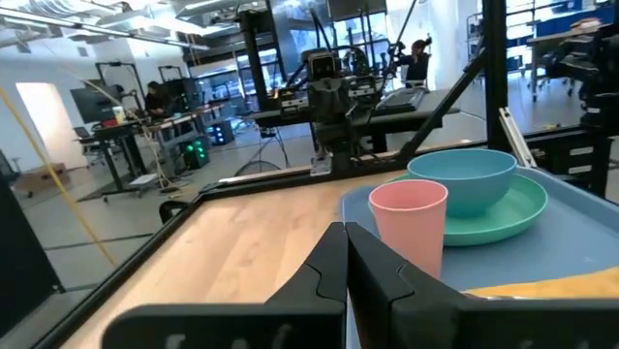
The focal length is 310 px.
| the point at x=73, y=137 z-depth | 4.8 metres |
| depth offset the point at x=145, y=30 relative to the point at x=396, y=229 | 4.5 metres |
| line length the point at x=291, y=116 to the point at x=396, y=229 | 0.4 metres |
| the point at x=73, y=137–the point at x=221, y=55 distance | 2.6 metres |
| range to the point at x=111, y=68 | 4.5 metres |
